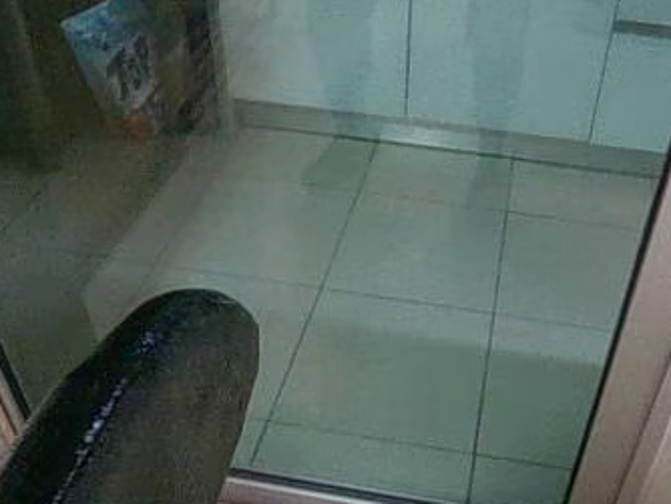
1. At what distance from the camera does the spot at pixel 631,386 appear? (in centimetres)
The depth is 65.7 centimetres.
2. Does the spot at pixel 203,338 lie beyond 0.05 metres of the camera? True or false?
True.
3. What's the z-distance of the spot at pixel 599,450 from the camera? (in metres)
It's roughly 0.738 metres from the lens.
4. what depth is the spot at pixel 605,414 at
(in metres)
Depth: 0.706 metres.
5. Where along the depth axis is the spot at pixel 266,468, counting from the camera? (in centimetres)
I'd say 90.2 centimetres.
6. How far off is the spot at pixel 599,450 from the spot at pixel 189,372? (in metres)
Around 0.726 metres, point to point.
